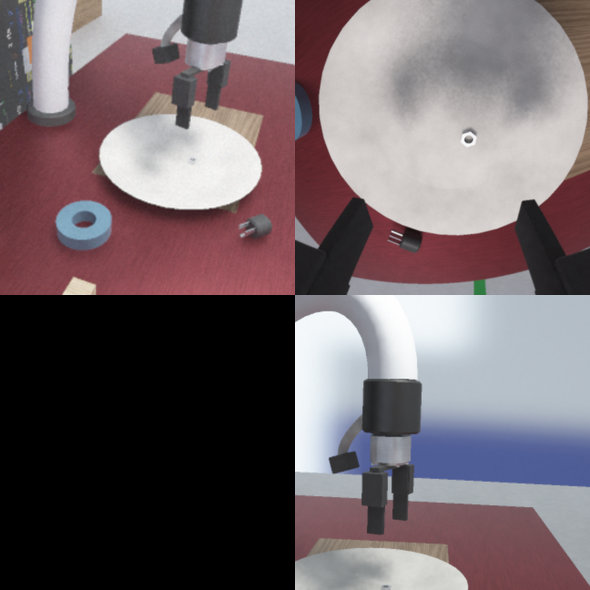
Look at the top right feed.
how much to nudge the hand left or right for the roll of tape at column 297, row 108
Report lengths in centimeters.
The lateral shift required before the jaws line up with the roll of tape at column 297, row 108 is 16.9cm left.
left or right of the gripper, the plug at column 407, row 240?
With respect to the fingers, the plug at column 407, row 240 is located on the left.
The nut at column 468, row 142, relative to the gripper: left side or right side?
With respect to the fingers, the nut at column 468, row 142 is located on the right.
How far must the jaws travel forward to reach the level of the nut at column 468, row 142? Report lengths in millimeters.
Along where the gripper points, the separation between its tips and the nut at column 468, row 142 is 92mm.
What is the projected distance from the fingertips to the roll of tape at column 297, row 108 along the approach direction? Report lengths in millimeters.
Along the gripper's pointing direction, the roll of tape at column 297, row 108 lies ahead of the fingertips by 88mm.
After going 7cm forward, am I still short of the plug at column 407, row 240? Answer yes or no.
yes
